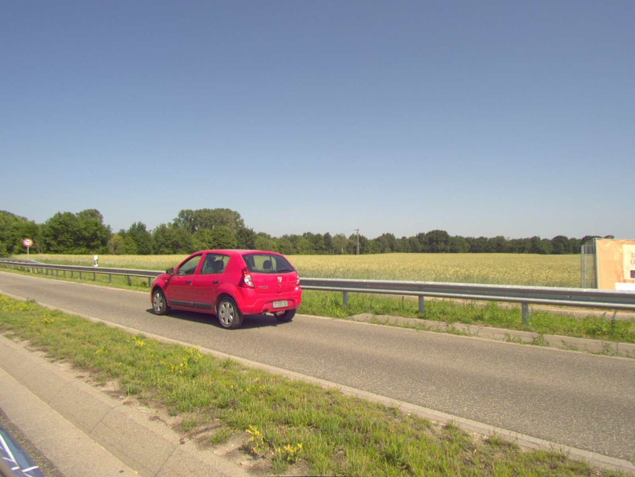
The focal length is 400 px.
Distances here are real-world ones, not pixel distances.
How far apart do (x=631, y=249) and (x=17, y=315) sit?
16.4 meters

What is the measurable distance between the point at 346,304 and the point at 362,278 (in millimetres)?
9075

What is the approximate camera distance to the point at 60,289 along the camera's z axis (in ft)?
63.5

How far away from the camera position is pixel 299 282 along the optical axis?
7.03m

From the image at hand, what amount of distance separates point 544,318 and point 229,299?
23.3 ft

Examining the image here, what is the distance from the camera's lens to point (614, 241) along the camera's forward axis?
11897 millimetres

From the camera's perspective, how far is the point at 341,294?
31.6 ft

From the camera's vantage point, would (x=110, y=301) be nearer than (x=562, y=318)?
No

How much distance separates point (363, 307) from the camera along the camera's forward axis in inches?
417

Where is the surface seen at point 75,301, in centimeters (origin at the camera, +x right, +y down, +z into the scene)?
(-846, 214, 1373)

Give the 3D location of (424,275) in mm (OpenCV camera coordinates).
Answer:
(4937, 1645, 18351)

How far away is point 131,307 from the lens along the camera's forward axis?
12.1 meters

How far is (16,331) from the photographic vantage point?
7.01 m

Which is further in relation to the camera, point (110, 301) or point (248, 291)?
point (110, 301)

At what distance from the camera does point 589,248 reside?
44.5 feet

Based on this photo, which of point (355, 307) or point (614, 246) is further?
point (614, 246)

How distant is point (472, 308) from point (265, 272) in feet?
20.2

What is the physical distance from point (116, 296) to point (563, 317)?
1537 centimetres

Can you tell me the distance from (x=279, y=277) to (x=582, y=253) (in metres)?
13.1

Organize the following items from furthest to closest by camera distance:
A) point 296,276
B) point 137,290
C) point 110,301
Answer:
point 137,290, point 110,301, point 296,276

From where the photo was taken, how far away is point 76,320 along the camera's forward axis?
30.4 ft

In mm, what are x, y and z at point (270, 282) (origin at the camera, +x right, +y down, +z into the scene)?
(-813, 733, 6818)

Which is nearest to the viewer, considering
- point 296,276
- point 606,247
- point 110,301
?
point 296,276
